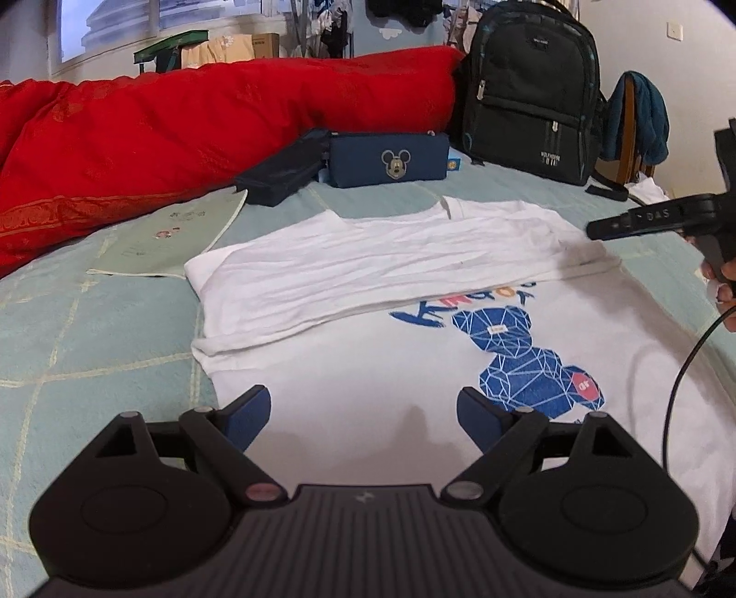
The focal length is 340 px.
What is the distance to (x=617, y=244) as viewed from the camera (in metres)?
0.393

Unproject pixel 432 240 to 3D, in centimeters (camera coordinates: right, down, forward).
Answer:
(7.0, -7.2, 34.3)

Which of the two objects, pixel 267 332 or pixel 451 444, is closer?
pixel 451 444

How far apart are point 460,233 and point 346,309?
170mm

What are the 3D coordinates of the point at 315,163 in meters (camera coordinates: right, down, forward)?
(-0.072, -0.218, 0.476)

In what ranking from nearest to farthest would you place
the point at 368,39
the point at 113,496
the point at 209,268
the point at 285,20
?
the point at 113,496 → the point at 209,268 → the point at 368,39 → the point at 285,20

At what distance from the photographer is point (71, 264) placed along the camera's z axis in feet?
1.082

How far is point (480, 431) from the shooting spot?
11.3 cm

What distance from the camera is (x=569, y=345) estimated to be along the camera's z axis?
0.238 meters

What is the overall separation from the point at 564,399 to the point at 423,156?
1.402ft

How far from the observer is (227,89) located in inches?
18.63

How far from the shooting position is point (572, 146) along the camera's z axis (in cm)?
56.3

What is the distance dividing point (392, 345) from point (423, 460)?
87 mm

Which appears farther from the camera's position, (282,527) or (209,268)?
(209,268)

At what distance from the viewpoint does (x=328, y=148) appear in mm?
464

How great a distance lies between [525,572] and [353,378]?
17.8cm

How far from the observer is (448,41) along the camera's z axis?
4.981 ft

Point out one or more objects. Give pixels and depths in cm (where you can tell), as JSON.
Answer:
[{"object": "pale green bed sheet", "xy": [92, 350], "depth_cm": 22.5}, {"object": "navy pencil case", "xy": [391, 159], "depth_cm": 48.3}, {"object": "white T-shirt", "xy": [368, 285], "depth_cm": 28.3}, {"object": "black cable", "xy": [677, 383]}, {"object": "red quilt", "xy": [161, 134], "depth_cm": 43.5}, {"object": "dark pouch", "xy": [281, 175], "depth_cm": 45.1}]
